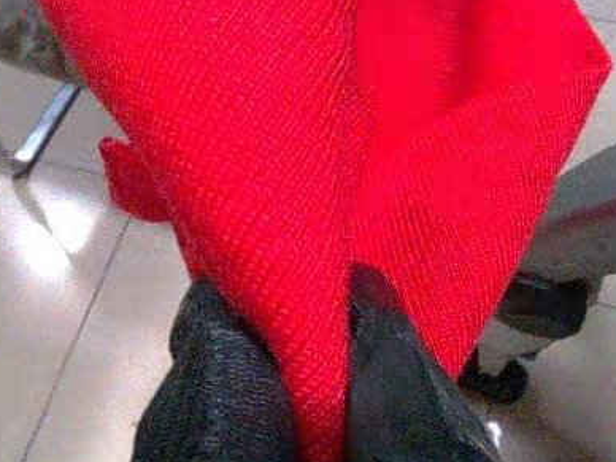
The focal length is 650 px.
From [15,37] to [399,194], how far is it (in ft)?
2.080

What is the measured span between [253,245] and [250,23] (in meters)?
0.027

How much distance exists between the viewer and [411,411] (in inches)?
2.48

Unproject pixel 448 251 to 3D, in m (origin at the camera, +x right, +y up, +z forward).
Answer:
(0.024, -0.004, 0.113)

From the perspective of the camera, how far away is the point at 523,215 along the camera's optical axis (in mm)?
122

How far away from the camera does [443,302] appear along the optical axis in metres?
0.112

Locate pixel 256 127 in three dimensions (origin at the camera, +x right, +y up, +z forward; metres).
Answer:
(-0.006, 0.012, 0.073)

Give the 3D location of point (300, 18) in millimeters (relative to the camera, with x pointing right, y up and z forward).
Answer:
(-1, 26, 79)

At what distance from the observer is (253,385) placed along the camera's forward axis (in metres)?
0.064

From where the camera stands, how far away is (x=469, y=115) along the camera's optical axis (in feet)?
0.414

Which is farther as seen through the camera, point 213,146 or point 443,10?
point 443,10

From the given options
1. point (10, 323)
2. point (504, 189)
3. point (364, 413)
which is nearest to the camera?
point (364, 413)

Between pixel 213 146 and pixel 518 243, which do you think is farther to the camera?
pixel 518 243

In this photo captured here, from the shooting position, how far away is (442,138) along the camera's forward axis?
0.404 feet

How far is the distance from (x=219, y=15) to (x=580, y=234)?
0.473 meters

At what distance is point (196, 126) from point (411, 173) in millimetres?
55

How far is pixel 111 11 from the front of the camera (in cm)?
7.8

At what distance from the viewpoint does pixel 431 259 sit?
11.2 cm

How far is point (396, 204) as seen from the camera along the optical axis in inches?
4.46

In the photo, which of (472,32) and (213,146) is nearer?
(213,146)

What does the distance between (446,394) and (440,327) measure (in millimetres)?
44

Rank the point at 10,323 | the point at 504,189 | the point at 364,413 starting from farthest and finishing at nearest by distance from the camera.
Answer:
the point at 10,323 > the point at 504,189 > the point at 364,413
